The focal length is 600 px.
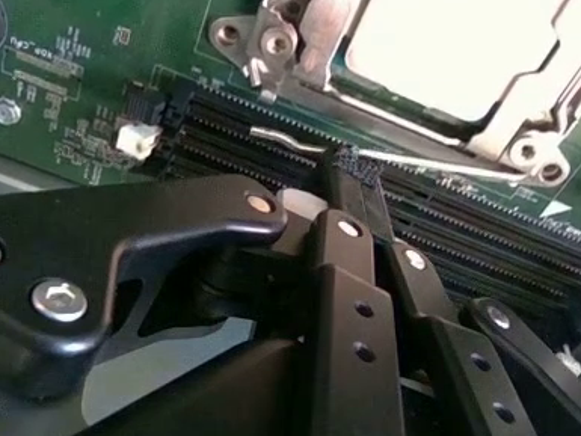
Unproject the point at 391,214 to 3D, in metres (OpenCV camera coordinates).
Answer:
(0.029, -0.001, 0.173)

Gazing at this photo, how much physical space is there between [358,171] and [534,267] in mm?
70

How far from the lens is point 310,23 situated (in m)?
0.140

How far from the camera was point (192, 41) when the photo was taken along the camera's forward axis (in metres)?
0.153

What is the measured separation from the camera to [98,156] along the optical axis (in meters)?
0.177

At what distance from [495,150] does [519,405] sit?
0.083 metres

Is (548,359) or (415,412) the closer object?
(415,412)

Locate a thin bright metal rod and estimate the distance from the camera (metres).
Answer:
(420, 162), 0.164 metres

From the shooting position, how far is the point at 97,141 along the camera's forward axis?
0.572ft

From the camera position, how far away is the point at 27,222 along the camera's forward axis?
83 millimetres

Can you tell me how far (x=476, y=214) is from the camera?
171 mm

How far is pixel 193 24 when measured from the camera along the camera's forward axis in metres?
0.151

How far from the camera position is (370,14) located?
0.136 meters

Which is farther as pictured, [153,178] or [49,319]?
[153,178]

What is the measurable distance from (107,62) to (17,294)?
0.103 metres

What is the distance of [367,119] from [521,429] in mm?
95

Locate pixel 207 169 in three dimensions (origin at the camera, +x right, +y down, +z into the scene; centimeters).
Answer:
(-2.4, -1.4, 17.0)

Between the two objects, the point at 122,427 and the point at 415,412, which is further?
the point at 415,412
